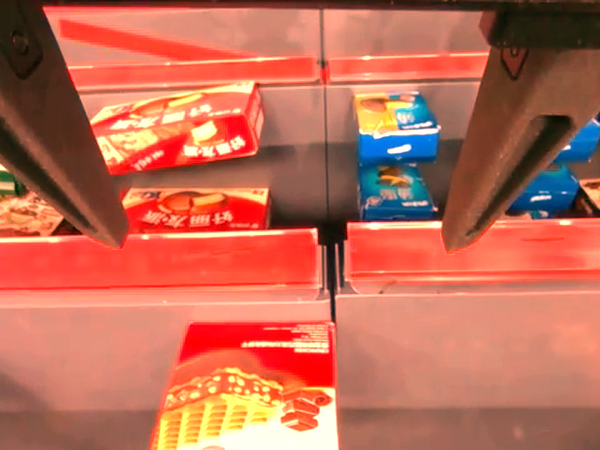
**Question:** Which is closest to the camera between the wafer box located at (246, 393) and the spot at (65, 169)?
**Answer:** spot at (65, 169)

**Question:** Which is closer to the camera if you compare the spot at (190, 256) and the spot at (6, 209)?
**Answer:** spot at (190, 256)

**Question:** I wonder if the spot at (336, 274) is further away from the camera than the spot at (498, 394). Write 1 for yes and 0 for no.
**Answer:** 0

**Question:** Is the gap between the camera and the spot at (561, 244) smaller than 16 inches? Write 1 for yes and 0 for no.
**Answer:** 1

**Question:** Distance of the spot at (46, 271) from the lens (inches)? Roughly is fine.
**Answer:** 11

